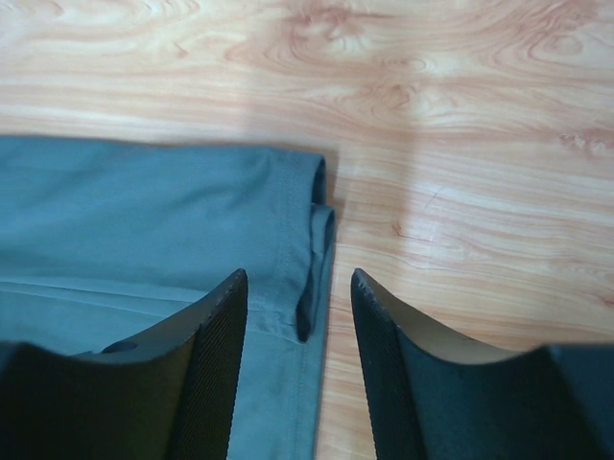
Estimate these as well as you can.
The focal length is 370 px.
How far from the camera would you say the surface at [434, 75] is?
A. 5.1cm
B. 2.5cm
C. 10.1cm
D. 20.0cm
D. 20.0cm
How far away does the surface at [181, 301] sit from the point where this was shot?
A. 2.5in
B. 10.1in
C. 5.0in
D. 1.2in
B. 10.1in
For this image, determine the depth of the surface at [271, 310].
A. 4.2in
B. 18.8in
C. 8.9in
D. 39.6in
C. 8.9in
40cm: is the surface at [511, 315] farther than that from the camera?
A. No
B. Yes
A. No
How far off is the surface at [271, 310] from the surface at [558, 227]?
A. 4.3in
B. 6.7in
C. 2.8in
B. 6.7in
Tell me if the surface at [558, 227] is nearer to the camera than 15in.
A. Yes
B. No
A. Yes
